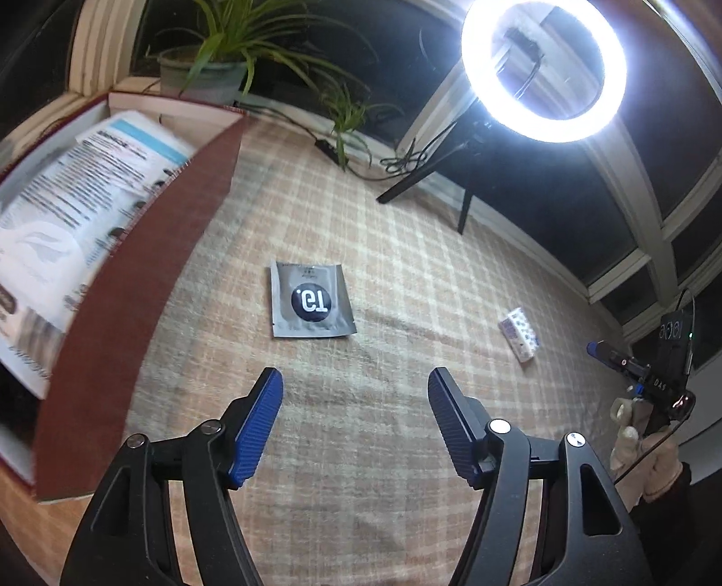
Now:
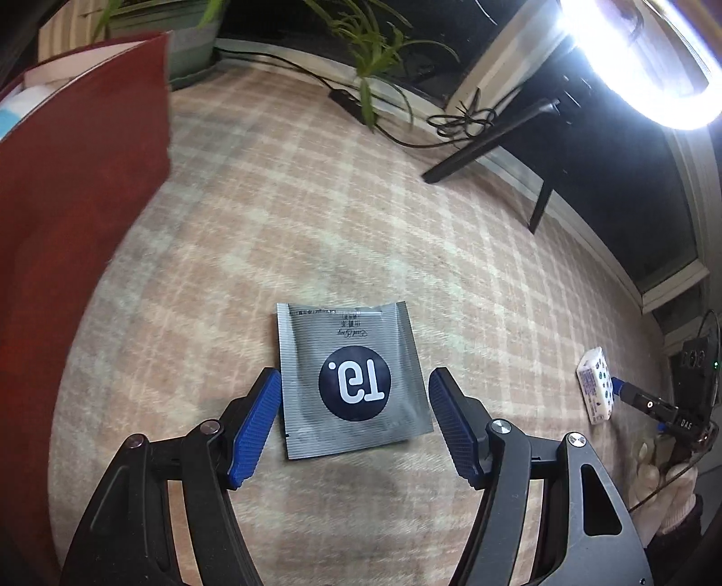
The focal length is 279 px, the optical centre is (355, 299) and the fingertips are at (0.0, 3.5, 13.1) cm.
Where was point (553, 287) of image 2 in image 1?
[476, 269]
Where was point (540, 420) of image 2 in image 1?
[466, 344]
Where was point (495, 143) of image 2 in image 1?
[429, 171]
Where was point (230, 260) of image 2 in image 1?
[274, 239]
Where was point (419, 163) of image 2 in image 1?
[375, 191]
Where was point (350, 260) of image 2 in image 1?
[335, 244]
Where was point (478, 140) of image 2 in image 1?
[414, 172]
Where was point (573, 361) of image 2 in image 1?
[496, 317]
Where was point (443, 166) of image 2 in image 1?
[391, 191]
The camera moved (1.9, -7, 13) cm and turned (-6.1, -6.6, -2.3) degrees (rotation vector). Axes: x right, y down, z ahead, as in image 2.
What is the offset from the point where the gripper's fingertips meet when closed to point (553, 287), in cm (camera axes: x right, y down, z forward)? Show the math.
Match in image 1: (476, 269)
Lens distortion: large, but it has little effect on this depth
Corrected for the turn = (476, 269) rotated by (6.1, 6.6, 2.3) degrees = (521, 242)
Shift in y = 242 - 287 = -45 px
Pixels from centre = 242 - 299 = -57 px
Depth = (focal length * move down - pixels from centre * move ahead) / shift = (279 * (-7) - (-57) * 13) / (-45) = (-1953 - (-741)) / (-45) = -1212 / (-45) = 26.9 cm
Right of the camera ~ 23.4 cm
Down from the camera ~ -1.4 cm
Offset = (right, down, depth) - fingertips = (23.4, -1.4, 26.9) - (0.0, 3.5, 13.1) = (23.4, -4.9, 13.8) cm
Between the fingers? no
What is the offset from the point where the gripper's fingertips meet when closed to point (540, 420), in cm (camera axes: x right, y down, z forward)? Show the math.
Match in image 1: (466, 344)
Lens distortion: too large to triangulate
Depth by eye ~ 17.2 cm
Right of the camera ~ 14.9 cm
Down from the camera ~ 9.8 cm
Offset = (right, down, depth) - fingertips = (14.9, 9.8, 17.2) - (0.0, 3.5, 13.1) = (14.9, 6.3, 4.1) cm
Between the fingers? no
